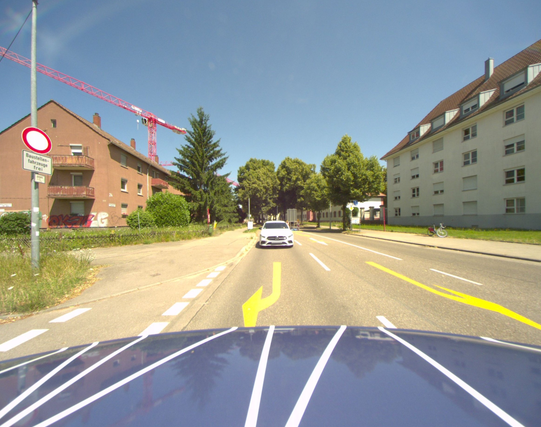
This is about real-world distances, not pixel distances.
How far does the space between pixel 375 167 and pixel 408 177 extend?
521 inches

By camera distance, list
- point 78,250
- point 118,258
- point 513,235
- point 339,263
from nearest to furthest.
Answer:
point 339,263, point 118,258, point 78,250, point 513,235

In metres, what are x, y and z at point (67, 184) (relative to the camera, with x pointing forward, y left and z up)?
(20.23, 19.13, 2.71)

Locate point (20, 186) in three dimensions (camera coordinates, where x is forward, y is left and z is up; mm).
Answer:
(19736, 22942, 2483)

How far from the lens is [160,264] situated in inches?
294

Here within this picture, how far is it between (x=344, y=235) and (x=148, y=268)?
17.7 meters

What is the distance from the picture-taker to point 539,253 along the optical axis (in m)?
9.03

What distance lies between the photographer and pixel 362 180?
71.1 feet

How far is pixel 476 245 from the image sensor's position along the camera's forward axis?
11.7 meters

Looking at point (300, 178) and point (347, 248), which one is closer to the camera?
point (347, 248)

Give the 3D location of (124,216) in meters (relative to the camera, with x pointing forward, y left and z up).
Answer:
(20.14, 13.78, -0.29)

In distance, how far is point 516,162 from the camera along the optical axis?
18.5m

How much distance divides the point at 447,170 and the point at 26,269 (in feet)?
112

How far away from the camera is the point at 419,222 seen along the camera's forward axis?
29.2 metres

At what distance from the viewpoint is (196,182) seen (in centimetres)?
3058

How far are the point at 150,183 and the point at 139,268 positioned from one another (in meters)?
26.6

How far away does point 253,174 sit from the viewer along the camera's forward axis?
169 ft

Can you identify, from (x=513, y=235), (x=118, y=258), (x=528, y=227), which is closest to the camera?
(x=118, y=258)

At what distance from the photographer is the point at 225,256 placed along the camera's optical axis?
29.3ft

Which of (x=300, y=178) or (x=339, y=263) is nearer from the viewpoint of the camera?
(x=339, y=263)

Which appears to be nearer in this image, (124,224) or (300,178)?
(124,224)

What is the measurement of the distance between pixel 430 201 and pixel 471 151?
7081mm

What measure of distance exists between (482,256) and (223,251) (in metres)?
11.5
